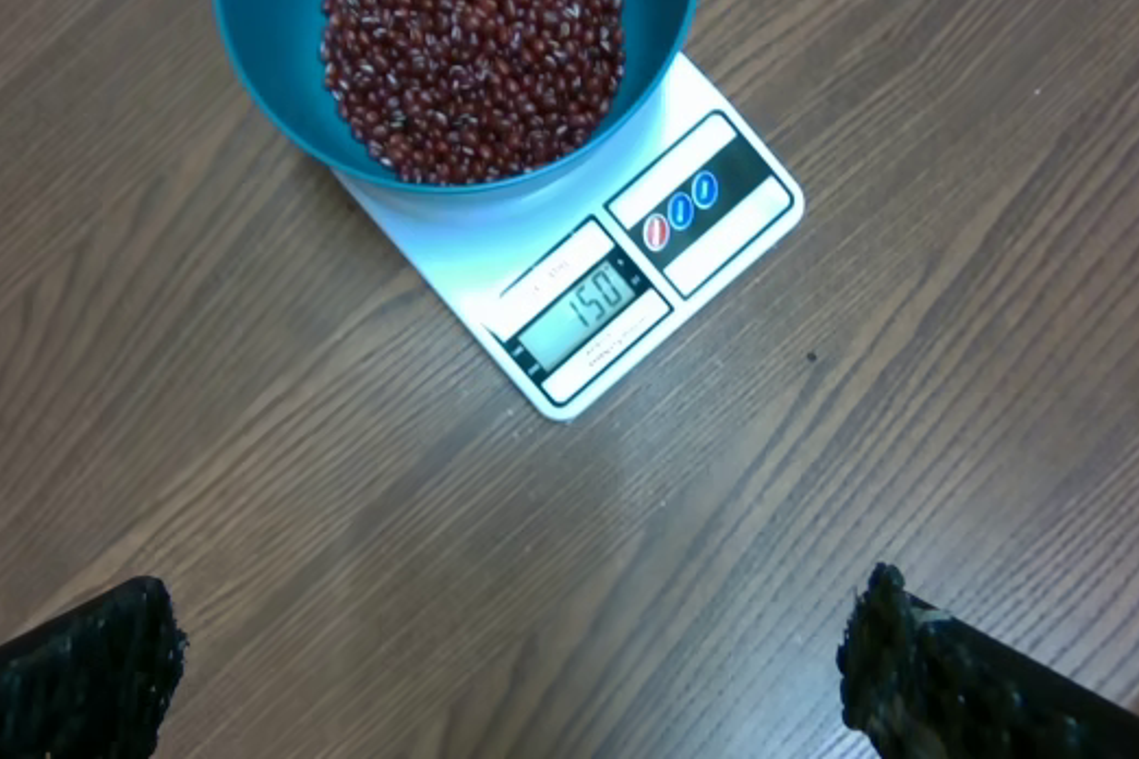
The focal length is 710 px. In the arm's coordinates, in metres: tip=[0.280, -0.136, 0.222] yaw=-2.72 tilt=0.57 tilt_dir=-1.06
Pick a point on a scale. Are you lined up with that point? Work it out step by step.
Scale: at (572, 260)
Spot straight below the gripper: (547, 497)
Offset right in the picture ~ 0.010 m
Offset up in the picture ~ 0.104 m
Picture right, in the arm's axes = (cos(yaw), sin(yaw)) = (cos(-2.72), sin(-2.72)) = (-0.912, -0.409)
Picture up, in the arm's axes = (-sin(yaw), cos(yaw)) = (0.409, -0.912)
Move = offset right * picture right + offset up * picture up = 0.010 * (-0.912, -0.409) + 0.104 * (0.409, -0.912) = (0.033, -0.099) m
Goal = tip + move = (0.280, -0.136) + (0.033, -0.099) = (0.313, -0.235) m
Length of the move = sqrt(0.033**2 + (-0.099)**2) = 0.104 m
Lined up (within 0.02 m)? 0.104 >= 0.02, so no
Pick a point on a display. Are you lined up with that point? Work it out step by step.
Display: at (596, 299)
Spot straight below the gripper: (547, 497)
Offset right in the picture ~ 0.022 m
Offset up in the picture ~ 0.088 m
Picture right, in the arm's axes = (cos(yaw), sin(yaw)) = (cos(-2.72), sin(-2.72)) = (-0.912, -0.409)
Picture up, in the arm's axes = (-sin(yaw), cos(yaw)) = (0.409, -0.912)
Move = offset right * picture right + offset up * picture up = 0.022 * (-0.912, -0.409) + 0.088 * (0.409, -0.912) = (0.016, -0.089) m
Goal = tip + move = (0.280, -0.136) + (0.016, -0.089) = (0.296, -0.225) m
Length of the move = sqrt(0.016**2 + (-0.089)**2) = 0.090 m
Lined up (within 0.02 m)? 0.090 >= 0.02, so no
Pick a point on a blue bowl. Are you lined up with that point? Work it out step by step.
Blue bowl: at (271, 18)
Spot straight below the gripper: (547, 497)
Offset right in the picture ~ -0.105 m
Offset up in the picture ~ 0.183 m
Picture right, in the arm's axes = (cos(yaw), sin(yaw)) = (cos(-2.72), sin(-2.72)) = (-0.912, -0.409)
Picture up, in the arm's axes = (-sin(yaw), cos(yaw)) = (0.409, -0.912)
Move = offset right * picture right + offset up * picture up = -0.105 * (-0.912, -0.409) + 0.183 * (0.409, -0.912) = (0.171, -0.124) m
Goal = tip + move = (0.280, -0.136) + (0.171, -0.124) = (0.451, -0.260) m
Length of the move = sqrt(0.171**2 + (-0.124)**2) = 0.211 m
Lined up (within 0.02 m)? 0.211 >= 0.02, so no
